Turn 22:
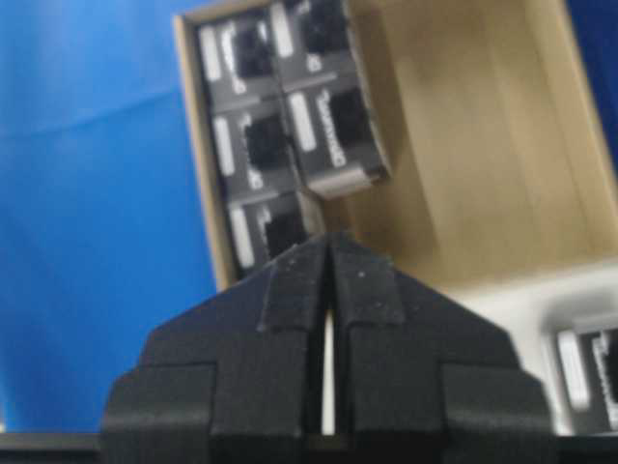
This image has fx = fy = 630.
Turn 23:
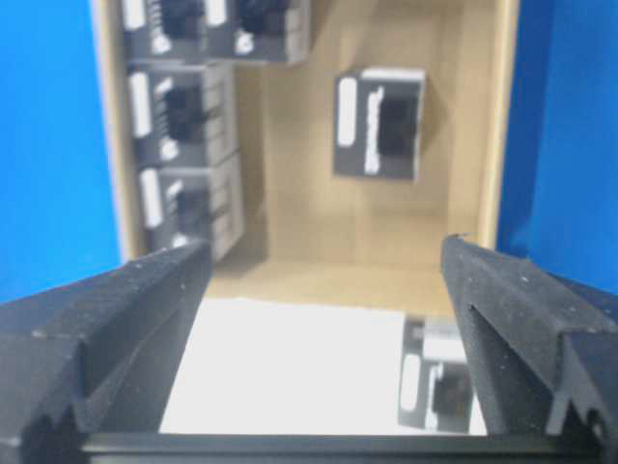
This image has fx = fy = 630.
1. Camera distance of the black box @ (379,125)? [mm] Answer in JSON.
{"answer_mm": 347}
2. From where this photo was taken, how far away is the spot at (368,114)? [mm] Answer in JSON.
{"answer_mm": 346}
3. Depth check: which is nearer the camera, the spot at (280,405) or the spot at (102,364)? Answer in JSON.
{"answer": "spot at (102,364)"}
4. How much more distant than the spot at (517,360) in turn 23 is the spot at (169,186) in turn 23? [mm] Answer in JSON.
{"answer_mm": 261}
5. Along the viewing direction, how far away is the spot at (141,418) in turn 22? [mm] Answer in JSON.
{"answer_mm": 79}
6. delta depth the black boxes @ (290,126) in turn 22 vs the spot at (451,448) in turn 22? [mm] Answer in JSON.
{"answer_mm": 302}
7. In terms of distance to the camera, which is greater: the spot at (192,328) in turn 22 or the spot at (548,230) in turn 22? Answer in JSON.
{"answer": "spot at (548,230) in turn 22"}
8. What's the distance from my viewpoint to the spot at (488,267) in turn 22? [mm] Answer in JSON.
{"answer_mm": 395}
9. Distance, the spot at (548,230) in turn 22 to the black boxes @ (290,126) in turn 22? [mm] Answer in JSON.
{"answer_mm": 171}
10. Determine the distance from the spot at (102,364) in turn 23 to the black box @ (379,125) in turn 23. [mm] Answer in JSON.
{"answer_mm": 273}
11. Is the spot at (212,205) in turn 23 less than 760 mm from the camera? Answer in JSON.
{"answer": true}
